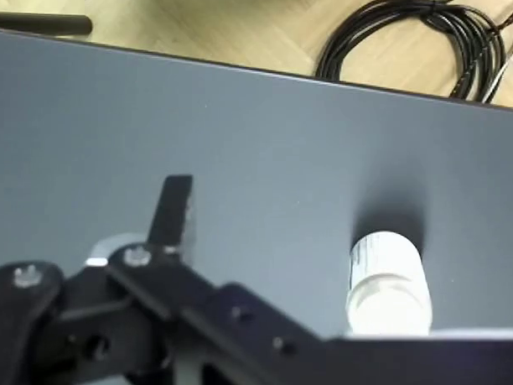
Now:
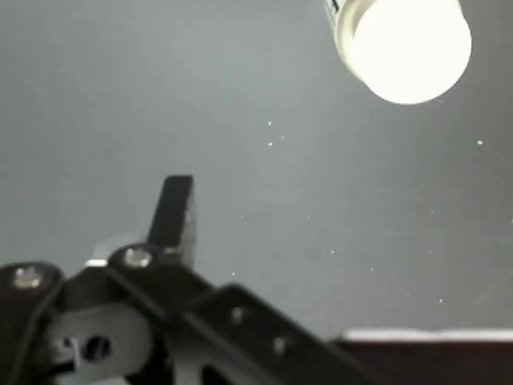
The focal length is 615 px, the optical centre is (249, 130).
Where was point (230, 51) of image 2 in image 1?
[279, 286]
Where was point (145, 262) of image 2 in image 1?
on the gripper
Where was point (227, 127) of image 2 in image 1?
hidden
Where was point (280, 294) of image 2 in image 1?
out of view
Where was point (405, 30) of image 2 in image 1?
[388, 319]
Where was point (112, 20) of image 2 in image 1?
[201, 249]
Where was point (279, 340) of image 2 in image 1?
on the gripper
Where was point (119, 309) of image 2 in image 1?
on the gripper
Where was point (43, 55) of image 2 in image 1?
hidden
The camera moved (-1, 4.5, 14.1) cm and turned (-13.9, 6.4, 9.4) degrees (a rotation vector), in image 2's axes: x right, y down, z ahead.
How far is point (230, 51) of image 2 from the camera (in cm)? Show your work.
Same point in image 1: (279, 286)
Lens distortion: small
With the camera's turn undone = (279, 286) rotated by (13.9, -6.4, -9.4) degrees = (223, 133)
Disparity in y = 133 - 51 = 82 px
Pixels from centre = 133 - 130 = 3 px
Depth = (focal length * move down - pixels from centre * move ahead) / disparity = (615 * 4.5 - 3 * 14.1) / 82 = (2767.5 - 42.3) / 82 = 2725.2 / 82 = 33.2 cm
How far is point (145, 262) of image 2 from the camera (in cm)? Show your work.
Same point in image 1: it moves with the camera, so can't triangulate
Estimated depth ~ 11.3 cm
